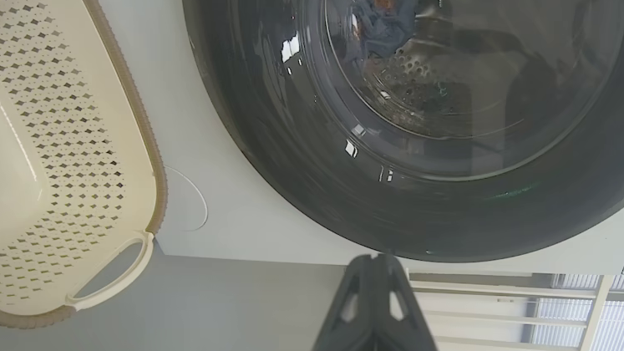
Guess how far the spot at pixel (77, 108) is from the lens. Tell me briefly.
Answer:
About 47.2 centimeters from the camera.
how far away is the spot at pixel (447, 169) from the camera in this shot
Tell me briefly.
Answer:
Roughly 44.6 centimeters.
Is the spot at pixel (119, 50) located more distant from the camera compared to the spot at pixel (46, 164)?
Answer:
No
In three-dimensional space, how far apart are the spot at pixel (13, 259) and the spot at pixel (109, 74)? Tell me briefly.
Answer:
Somewhere around 21.5 centimeters.
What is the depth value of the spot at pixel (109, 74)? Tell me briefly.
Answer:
Looks like 44.8 centimeters.
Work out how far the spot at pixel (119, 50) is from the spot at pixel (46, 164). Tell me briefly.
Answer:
It's about 16.9 centimeters.
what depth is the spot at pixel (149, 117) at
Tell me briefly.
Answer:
Approximately 51.1 centimeters.
